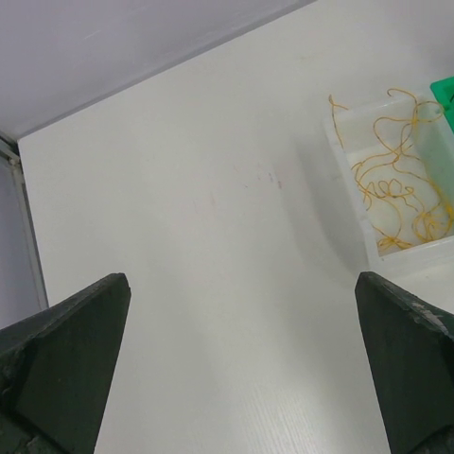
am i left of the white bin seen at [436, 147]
yes

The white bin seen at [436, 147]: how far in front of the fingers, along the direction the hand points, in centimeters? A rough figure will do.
26

